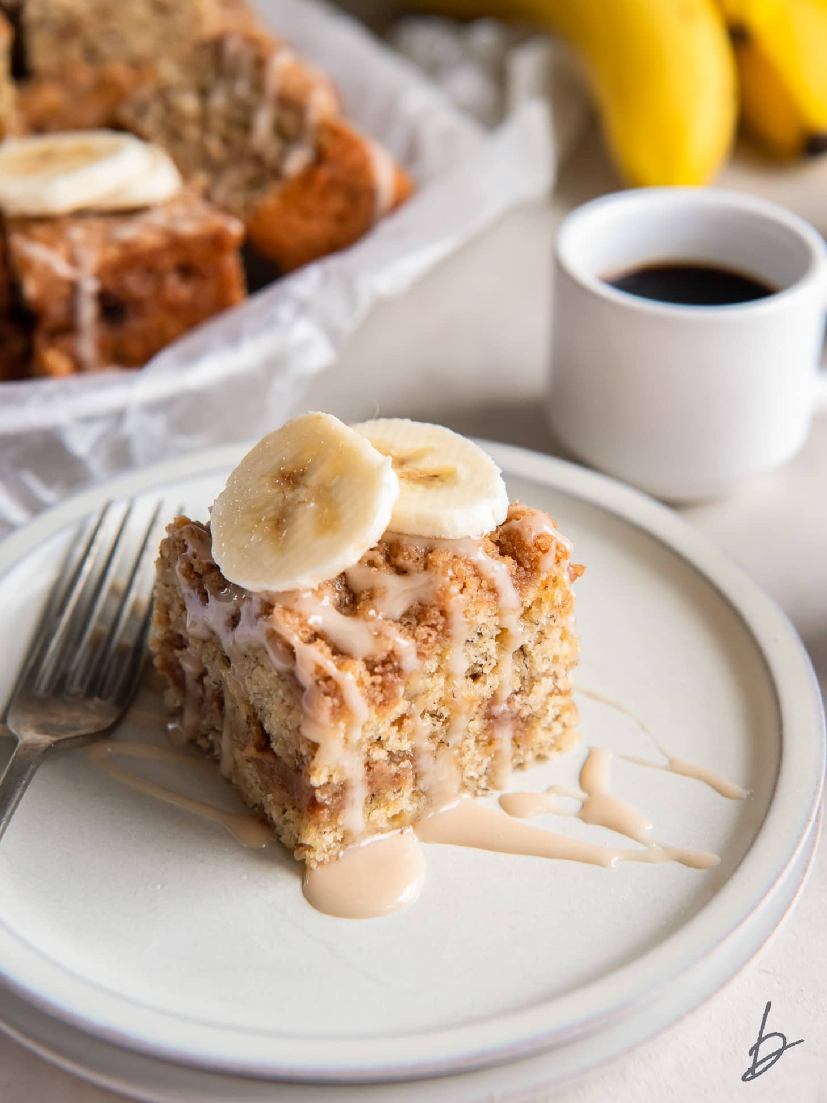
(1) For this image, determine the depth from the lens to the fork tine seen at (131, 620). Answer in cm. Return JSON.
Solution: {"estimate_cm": 37.0}
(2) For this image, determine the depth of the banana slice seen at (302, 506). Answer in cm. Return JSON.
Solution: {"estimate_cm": 31.6}
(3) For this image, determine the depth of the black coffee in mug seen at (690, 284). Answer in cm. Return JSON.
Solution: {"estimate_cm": 43.6}
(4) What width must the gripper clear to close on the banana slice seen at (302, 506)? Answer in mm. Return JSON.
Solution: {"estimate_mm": 33}
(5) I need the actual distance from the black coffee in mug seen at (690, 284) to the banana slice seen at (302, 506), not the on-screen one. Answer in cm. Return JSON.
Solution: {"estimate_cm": 15.7}
